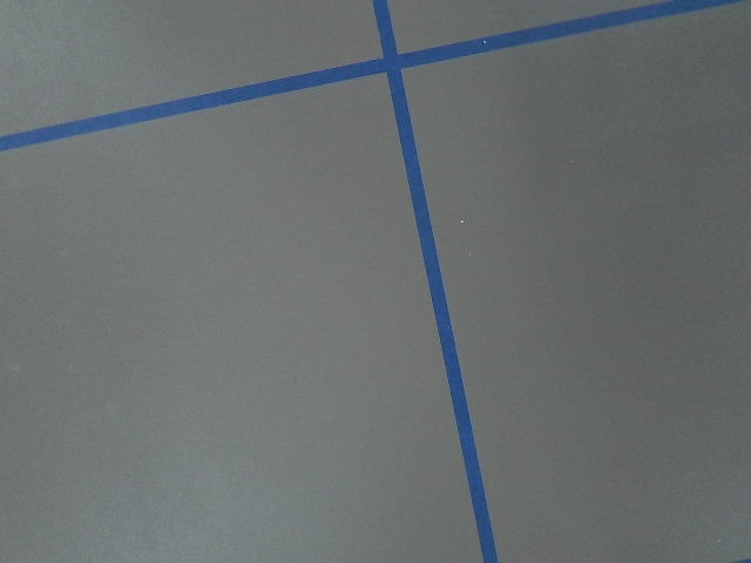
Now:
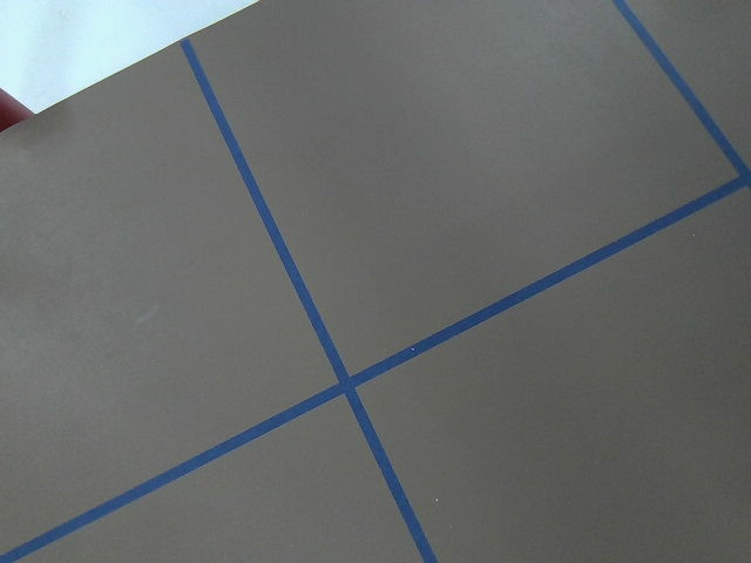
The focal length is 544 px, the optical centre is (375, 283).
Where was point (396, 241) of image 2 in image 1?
out of view
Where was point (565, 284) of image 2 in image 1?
[687, 16]
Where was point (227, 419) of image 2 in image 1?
[236, 63]
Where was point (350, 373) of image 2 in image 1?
[399, 51]
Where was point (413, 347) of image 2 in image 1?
[485, 40]
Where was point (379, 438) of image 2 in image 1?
[415, 135]
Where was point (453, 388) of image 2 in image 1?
[517, 102]
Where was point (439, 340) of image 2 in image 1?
[518, 41]
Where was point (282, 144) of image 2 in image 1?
out of view
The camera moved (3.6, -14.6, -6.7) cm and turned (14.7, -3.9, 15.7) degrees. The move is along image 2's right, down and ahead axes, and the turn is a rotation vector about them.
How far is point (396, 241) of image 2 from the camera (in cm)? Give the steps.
Match in image 1: out of view, so can't triangulate
Depth: about 50.3 cm
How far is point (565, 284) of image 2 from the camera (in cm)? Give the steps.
Match in image 1: (687, 16)
Lens distortion: small
Without the rotation = (687, 16) rotated by (-14.7, 3.9, -15.7) degrees = (641, 94)
Shift in y = 94 - 284 = -190 px
Pixels from centre = 94 - 283 = -189 px
Depth = (focal length * move down - pixels from centre * move ahead) / shift = (544 * (-14.6) - (-189) * (-6.7)) / (-190) = (-7942.4 - 1266.3) / (-190) = -9208.7 / (-190) = 48.5 cm
